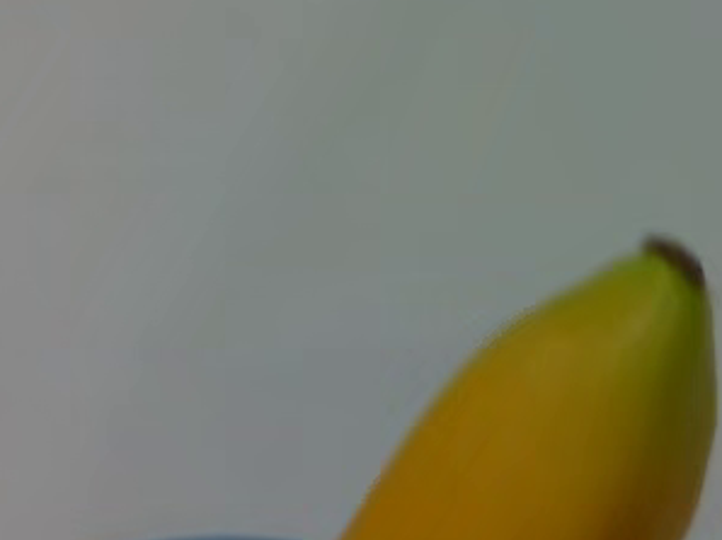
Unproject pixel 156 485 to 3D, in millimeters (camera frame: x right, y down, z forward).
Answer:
(-48, 50, 351)

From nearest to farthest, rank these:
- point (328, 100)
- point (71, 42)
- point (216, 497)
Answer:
point (216, 497) → point (328, 100) → point (71, 42)

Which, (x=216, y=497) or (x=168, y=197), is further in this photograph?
(x=168, y=197)

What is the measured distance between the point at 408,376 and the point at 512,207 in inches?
2.37

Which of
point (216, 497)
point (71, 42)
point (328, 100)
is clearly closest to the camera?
point (216, 497)

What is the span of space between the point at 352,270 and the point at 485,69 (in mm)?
84

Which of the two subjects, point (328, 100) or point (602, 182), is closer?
point (602, 182)

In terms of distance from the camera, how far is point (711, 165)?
1.249 feet

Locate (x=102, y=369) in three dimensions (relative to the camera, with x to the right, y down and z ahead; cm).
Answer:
(-6.6, 2.5, 38.1)

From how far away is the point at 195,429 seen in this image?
1.179 ft

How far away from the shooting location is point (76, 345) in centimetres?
38.9

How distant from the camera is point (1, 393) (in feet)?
1.258

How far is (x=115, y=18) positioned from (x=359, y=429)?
0.206m

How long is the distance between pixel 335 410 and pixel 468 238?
6.1 centimetres

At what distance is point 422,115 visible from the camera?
16.57 inches

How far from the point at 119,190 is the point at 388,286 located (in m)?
0.097

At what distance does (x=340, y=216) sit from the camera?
400mm

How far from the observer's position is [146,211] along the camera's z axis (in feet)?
1.375

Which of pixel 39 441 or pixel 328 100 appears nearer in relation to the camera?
pixel 39 441

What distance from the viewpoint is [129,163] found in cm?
43.7

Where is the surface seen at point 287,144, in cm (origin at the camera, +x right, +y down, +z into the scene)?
(-2.2, -3.7, 42.6)

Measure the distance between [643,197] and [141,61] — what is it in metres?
0.178

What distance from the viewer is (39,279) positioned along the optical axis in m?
0.410
